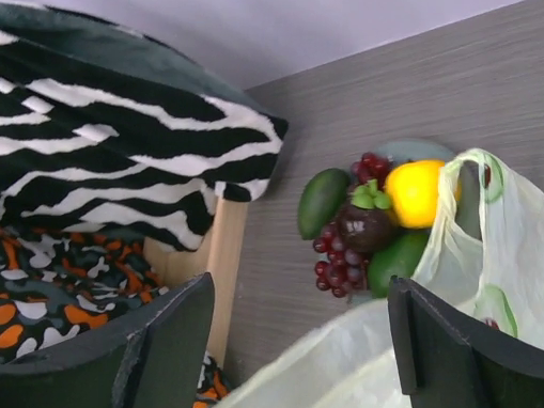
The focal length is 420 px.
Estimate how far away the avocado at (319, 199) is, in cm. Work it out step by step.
Real span ≈ 9.6 cm
Edge pixels: (298, 230), (342, 169)
Span in pixels = √((342 - 298)² + (230 - 169)²) = 75 px
Distance from the camera = focal length · real span / span in pixels = 420 · 9.6 / 75 = 53.8 cm
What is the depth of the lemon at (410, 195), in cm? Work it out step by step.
Real span ≈ 6.9 cm
Edge pixels: (405, 227), (417, 162)
Span in pixels = √((417 - 405)² + (227 - 162)²) = 66 px
Distance from the camera = focal length · real span / span in pixels = 420 · 6.9 / 66 = 43.9 cm
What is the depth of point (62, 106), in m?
0.458
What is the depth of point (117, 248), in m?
0.779
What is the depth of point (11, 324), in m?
0.439
